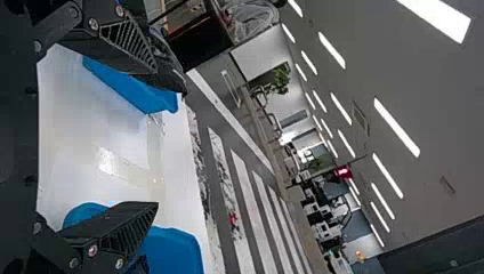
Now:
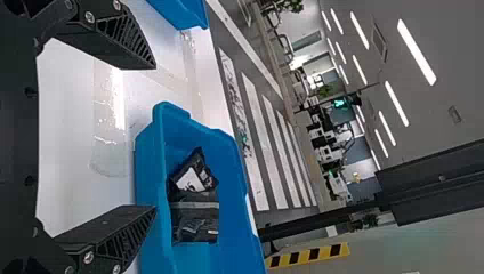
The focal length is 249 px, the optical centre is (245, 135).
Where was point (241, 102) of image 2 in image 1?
[230, 179]
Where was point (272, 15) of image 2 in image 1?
[260, 96]
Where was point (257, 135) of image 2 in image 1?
[247, 213]
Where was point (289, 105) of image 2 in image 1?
[281, 180]
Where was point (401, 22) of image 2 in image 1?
[376, 100]
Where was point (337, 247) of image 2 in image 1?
out of view
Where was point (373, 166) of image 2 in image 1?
[376, 242]
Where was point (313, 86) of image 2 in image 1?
[304, 160]
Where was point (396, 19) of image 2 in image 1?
[372, 98]
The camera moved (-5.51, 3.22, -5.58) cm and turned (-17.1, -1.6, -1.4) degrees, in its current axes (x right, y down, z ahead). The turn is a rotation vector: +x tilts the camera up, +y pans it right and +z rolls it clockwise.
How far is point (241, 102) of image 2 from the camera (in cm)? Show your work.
In image 1: (230, 179)
Lens distortion: small
With the camera's turn undone = (230, 179) rotated by (17.1, 1.6, 1.4) degrees = (237, 104)
Parallax in x = 237 - 241 = -4 px, too small to triangulate
Depth by eye: about 350.5 cm
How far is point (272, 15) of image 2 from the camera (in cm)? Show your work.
In image 1: (260, 96)
Lens distortion: small
With the camera's turn undone = (260, 96) rotated by (17.1, 1.6, 1.4) degrees = (271, 14)
Parallax in x = 271 - 272 = -1 px, too small to triangulate
Depth by eye: about 766.0 cm
